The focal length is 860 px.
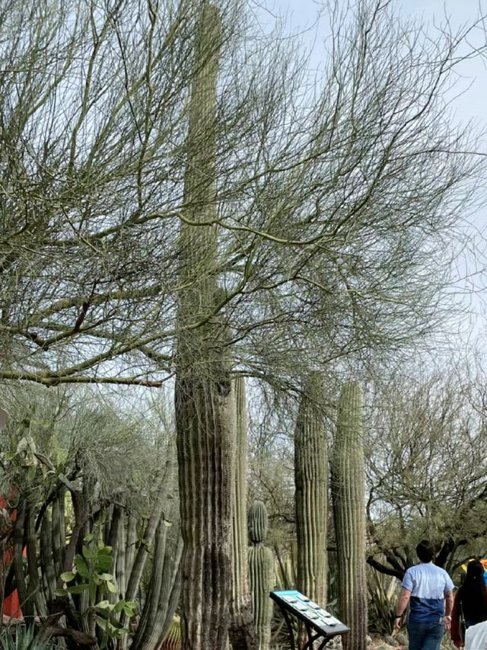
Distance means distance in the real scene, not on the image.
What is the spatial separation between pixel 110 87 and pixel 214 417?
352 centimetres

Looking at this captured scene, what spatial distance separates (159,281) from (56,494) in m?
6.47

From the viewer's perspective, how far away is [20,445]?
6.09 meters

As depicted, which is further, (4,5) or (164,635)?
(164,635)

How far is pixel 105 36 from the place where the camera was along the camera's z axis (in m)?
4.38

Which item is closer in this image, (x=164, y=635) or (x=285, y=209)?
(x=285, y=209)

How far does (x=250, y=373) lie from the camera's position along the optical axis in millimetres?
6598

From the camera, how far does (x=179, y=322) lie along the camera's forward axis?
5.47 meters

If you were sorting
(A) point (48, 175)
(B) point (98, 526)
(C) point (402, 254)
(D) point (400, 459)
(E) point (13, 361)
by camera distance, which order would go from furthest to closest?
(D) point (400, 459)
(B) point (98, 526)
(C) point (402, 254)
(E) point (13, 361)
(A) point (48, 175)

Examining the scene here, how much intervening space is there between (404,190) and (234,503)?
188 inches

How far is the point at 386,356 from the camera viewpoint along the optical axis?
6.49 m

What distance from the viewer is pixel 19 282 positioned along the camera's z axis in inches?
185

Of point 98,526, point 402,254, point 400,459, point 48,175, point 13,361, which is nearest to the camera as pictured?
point 48,175

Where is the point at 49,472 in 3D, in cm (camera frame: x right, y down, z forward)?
(-191, 145, 844)

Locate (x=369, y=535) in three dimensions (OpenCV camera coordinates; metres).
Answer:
(2.40, 4.00, 16.33)

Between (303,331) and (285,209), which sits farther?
(303,331)

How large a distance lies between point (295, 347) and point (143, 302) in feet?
5.33

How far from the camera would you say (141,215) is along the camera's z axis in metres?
4.71

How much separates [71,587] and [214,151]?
19.2 ft

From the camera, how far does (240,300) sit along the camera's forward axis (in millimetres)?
5715

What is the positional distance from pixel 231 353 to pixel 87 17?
2713 mm

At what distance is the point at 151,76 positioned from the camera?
4406 mm

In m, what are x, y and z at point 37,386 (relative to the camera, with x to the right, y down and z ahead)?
(-1.65, 0.49, 6.88)
